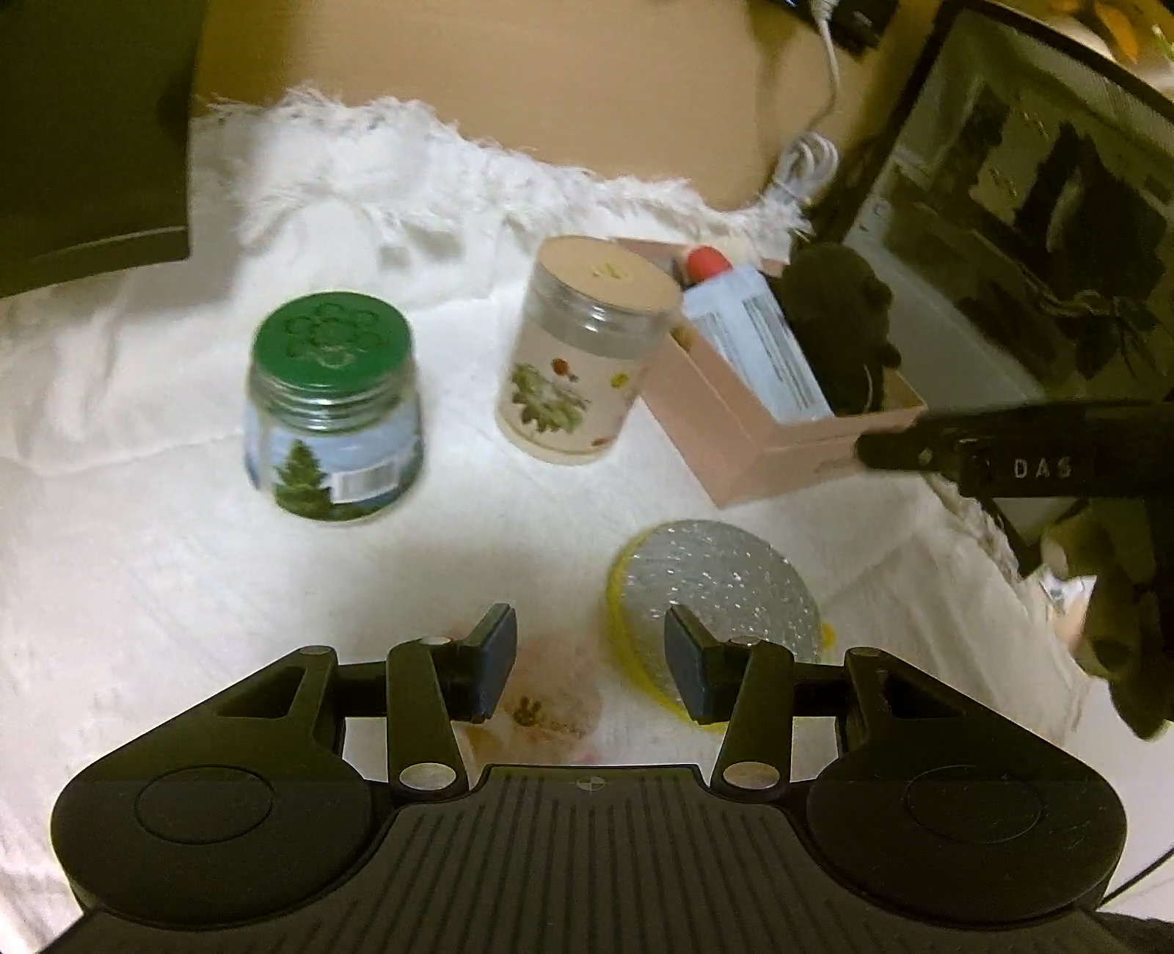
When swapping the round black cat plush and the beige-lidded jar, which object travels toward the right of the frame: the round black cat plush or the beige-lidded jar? the beige-lidded jar
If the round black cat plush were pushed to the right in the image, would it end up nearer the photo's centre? no
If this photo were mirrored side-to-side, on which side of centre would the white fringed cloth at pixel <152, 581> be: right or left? right
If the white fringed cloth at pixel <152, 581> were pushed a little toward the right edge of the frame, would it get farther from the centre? no
